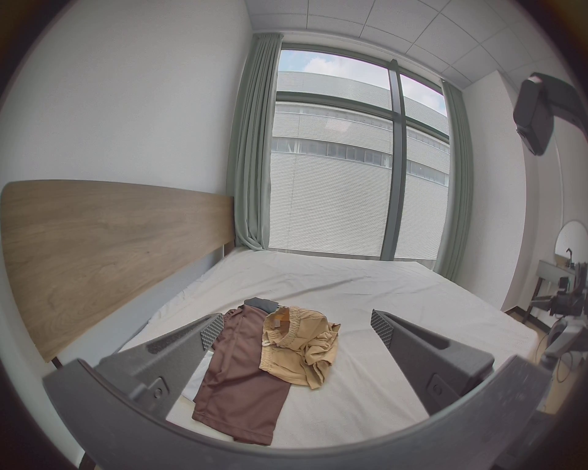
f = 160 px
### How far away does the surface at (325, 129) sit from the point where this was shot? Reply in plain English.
Measured from the camera, the surface at (325, 129) is 142 centimeters away.

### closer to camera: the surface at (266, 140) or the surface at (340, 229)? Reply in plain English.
Looking at the surface at (266, 140) and the surface at (340, 229), what sits nearer the lens is the surface at (266, 140).

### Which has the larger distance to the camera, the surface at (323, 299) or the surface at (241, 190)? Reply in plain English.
Given the surface at (323, 299) and the surface at (241, 190), the farther one from the lens is the surface at (241, 190).

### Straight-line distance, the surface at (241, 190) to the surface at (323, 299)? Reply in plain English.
distance from the surface at (241, 190) to the surface at (323, 299) is roughly 107 centimeters

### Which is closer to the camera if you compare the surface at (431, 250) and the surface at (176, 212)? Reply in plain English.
For the surface at (431, 250) versus the surface at (176, 212), closer to the camera is the surface at (176, 212).

